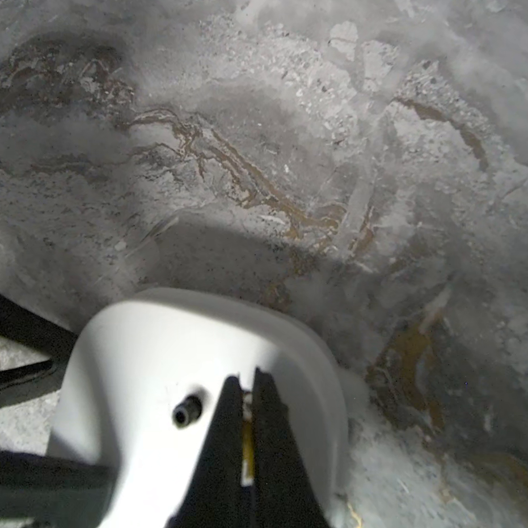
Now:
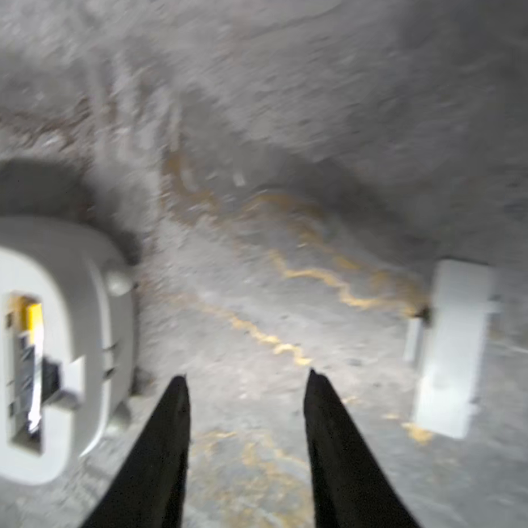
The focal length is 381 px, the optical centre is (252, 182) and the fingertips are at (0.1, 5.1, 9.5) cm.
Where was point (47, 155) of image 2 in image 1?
[259, 228]
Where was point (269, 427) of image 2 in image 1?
out of view
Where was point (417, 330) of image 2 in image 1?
out of view
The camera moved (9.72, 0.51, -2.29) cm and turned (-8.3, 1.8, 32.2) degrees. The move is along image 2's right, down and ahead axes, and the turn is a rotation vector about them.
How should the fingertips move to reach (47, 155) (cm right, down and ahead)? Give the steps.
Match in image 1: (259, 228)
Lens distortion: small
Without the rotation = (259, 228) rotated by (8.3, -1.8, -32.2) degrees = (256, 168)
Disparity in x = 256 - 47 = 209 px
Pixels from centre = 256 - 252 = 4 px
Depth = (focal length · move right - pixels from centre · move ahead) / disparity = (381 · 9.72 - 4 · (-2.29)) / 209 = (3703.32 - (-9.16)) / 209 = 3712.48 / 209 = 17.8 cm
Right of the camera = (x - centre x) · depth / focal length = (47 - 252) · 17.8 / 381 = -9.6 cm
Down from the camera = (y - centre y) · depth / focal length = (155 - 182) · 17.8 / 381 = -1.3 cm
Offset = (right, down, depth) - fingertips = (-9.6, -1.3, 17.8) - (0.1, 5.1, 9.5) = (-9.7, -6.4, 8.3) cm
Between the fingers? no
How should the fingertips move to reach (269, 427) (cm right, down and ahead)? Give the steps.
Match in image 1: out of view, so can't triangulate
Depth by eye ≈ 15.5 cm
Right of the camera ≈ 0.7 cm
Down from the camera ≈ 9.3 cm
Offset = (right, down, depth) - fingertips = (0.7, 9.3, 15.5) - (0.1, 5.1, 9.5) = (0.6, 4.2, 6.0) cm
Between the fingers? no
